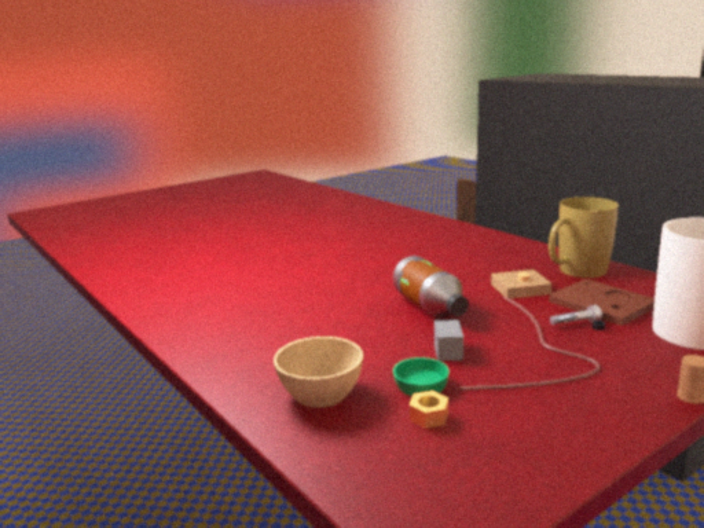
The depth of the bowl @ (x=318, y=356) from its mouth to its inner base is 5 centimeters.
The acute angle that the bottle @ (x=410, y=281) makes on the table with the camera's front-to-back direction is 23°.
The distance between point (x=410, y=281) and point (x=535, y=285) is 21 centimeters.
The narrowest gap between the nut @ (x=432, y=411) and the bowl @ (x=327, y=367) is 7 centimeters.
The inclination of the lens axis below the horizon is 20°.
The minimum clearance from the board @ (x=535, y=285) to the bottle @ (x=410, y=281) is 9 centimeters.
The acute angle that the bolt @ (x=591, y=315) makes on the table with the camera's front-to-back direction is 76°.
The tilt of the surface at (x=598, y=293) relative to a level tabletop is 1°.
